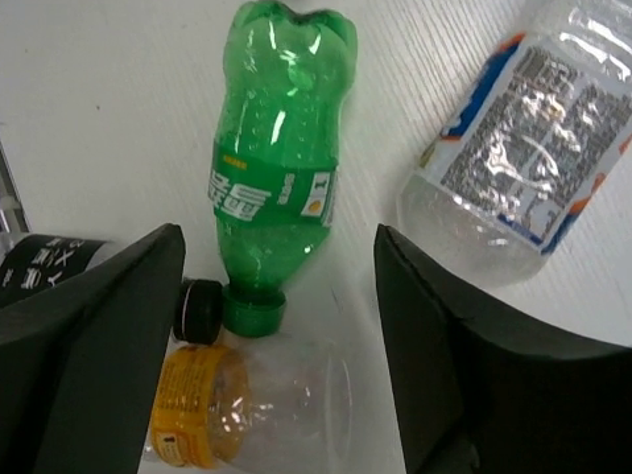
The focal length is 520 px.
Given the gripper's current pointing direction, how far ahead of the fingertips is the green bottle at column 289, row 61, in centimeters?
Along the tool axis, the green bottle at column 289, row 61 sits beyond the tool tip by 9.6 centimeters.
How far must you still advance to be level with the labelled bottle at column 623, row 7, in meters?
The approach depth from the fingertips to the labelled bottle at column 623, row 7 is about 0.095 meters.
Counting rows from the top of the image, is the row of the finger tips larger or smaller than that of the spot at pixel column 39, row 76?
The row number is larger for the finger tips.
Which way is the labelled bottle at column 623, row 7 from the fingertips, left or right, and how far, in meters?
Laterally, the labelled bottle at column 623, row 7 lies away from the gripper tips by 0.130 meters to the right.
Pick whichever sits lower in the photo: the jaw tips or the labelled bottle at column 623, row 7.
In the photo, the jaw tips appear lower than the labelled bottle at column 623, row 7.
